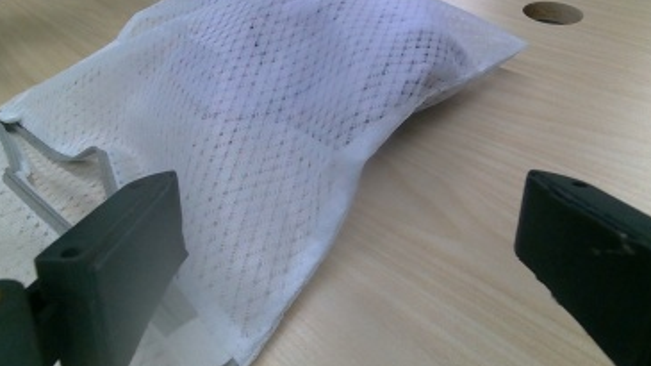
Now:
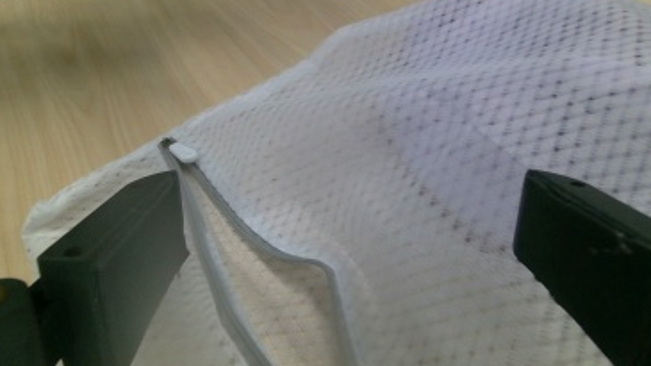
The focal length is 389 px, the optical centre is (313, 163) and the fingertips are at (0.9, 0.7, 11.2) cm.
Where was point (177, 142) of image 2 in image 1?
[2, 112]
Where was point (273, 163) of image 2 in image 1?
[77, 106]
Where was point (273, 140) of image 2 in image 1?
[79, 92]
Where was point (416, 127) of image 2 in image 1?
[172, 54]
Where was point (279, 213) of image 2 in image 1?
[81, 137]
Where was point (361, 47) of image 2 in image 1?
[152, 22]
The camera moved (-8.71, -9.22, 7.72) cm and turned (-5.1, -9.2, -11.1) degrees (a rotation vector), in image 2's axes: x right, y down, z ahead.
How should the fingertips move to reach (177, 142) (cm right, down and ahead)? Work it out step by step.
In image 1: (2, 112)
Lens distortion: small
Without the rotation = (2, 112) rotated by (5.1, 9.2, 11.1) degrees = (105, 35)
Shift in y = 35 - 142 = -107 px
Pixels from centre = 35 - 163 = -128 px
Depth = (focal length * move down - pixels from centre * move ahead) / shift = (389 * (-9.22) - (-128) * 7.72) / (-107) = (-3586.58 - (-988.16)) / (-107) = -2598.42 / (-107) = 24.3 cm
Right of the camera = (x - centre x) * depth / focal length = (177 - 313) * 24.3 / 389 = -8.5 cm
Down from the camera = (y - centre y) * depth / focal length = (142 - 163) * 24.3 / 389 = -1.3 cm
From the fingertips = (right, down, depth) - fingertips = (-8.5, -1.3, 24.3) - (0.9, 0.7, 11.2) = (-9.4, -2.0, 13.1) cm
Between the fingers? no
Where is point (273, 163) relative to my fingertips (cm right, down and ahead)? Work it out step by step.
In image 1: (77, 106)
Lens distortion: small
Without the rotation = (77, 106) rotated by (5.1, 9.2, 11.1) degrees = (169, 40)
Shift in y = 40 - 163 = -123 px
Pixels from centre = 40 - 163 = -123 px
Depth = (focal length * move down - pixels from centre * move ahead) / shift = (389 * (-9.22) - (-123) * 7.72) / (-123) = (-3586.58 - (-949.56)) / (-123) = -2637.02 / (-123) = 21.4 cm
Right of the camera = (x - centre x) * depth / focal length = (273 - 313) * 21.4 / 389 = -2.2 cm
Down from the camera = (y - centre y) * depth / focal length = (163 - 163) * 21.4 / 389 = 0.0 cm
From the fingertips = (right, down, depth) - fingertips = (-2.2, 0.0, 21.4) - (0.9, 0.7, 11.2) = (-3.1, -0.7, 10.2) cm
Between the fingers? no
